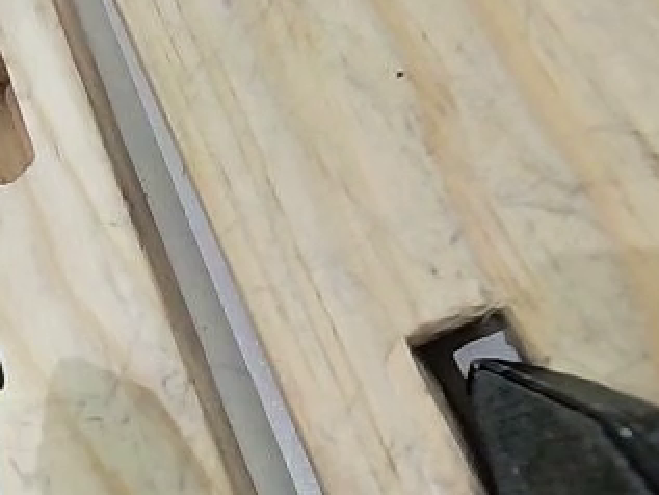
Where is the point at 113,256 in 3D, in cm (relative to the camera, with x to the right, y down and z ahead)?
(-4.0, 0.1, 11.2)

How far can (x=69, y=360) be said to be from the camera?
0.104 metres

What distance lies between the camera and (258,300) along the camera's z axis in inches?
4.13

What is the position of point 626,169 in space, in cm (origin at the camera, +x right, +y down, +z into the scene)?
(4.6, -1.1, 10.8)

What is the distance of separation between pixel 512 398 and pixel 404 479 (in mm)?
19

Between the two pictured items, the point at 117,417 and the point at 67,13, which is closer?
the point at 117,417

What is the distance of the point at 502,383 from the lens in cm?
8.8

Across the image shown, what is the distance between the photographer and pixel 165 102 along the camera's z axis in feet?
0.412

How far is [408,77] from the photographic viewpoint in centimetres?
11.9

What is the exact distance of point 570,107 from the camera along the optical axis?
114mm

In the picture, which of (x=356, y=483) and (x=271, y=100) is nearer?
(x=356, y=483)

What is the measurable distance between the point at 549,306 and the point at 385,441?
0.033 meters

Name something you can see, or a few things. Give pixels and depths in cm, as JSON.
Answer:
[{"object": "wooden rail", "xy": [32, 229], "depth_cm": 11.5}, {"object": "board", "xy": [583, 125], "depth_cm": 11.2}]

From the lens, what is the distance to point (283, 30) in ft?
0.414

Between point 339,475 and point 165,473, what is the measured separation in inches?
1.11

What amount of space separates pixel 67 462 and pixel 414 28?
0.321 ft

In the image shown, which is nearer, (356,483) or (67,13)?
(356,483)

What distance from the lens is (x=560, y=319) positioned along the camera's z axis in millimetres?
100
